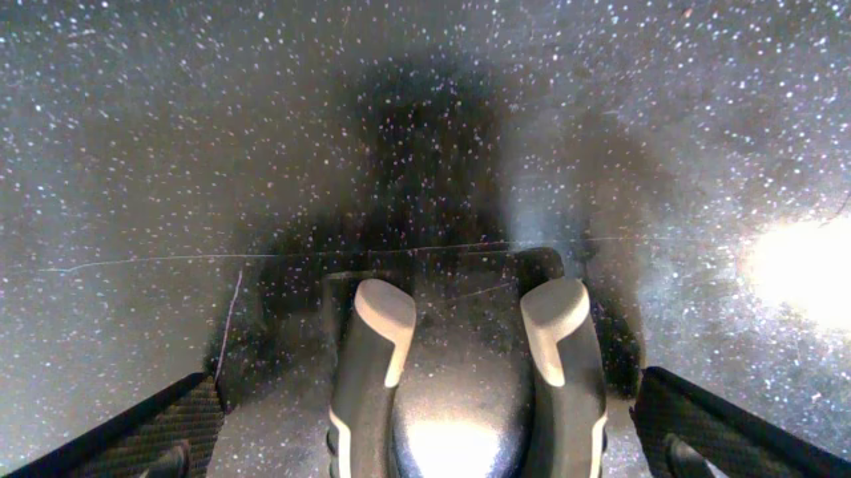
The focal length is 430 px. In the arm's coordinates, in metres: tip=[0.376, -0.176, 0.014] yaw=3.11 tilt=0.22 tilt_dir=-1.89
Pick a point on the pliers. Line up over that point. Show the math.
Pliers: pixel (382, 348)
Spot straight below the gripper: (418, 399)
Offset right in the image: about -0.008 m
Offset up in the image: about 0.022 m
Image right, in the arm's axes = (cos(yaw), sin(yaw)) = (cos(3.11), sin(3.11)) = (-1.000, 0.032)
Image up, in the arm's axes = (-sin(yaw), cos(yaw)) = (-0.032, -1.000)
Move = offset right * image right + offset up * image up = -0.008 * (-1.000, 0.032) + 0.022 * (-0.032, -1.000) = (0.007, -0.022) m
New position = tip + move = (0.376, -0.176) + (0.007, -0.022) = (0.383, -0.198) m
Distance to move = sqrt(0.007^2 + (-0.022)^2) = 0.023 m
Already lined up (within 0.02 m)? 0.023 >= 0.02, so no
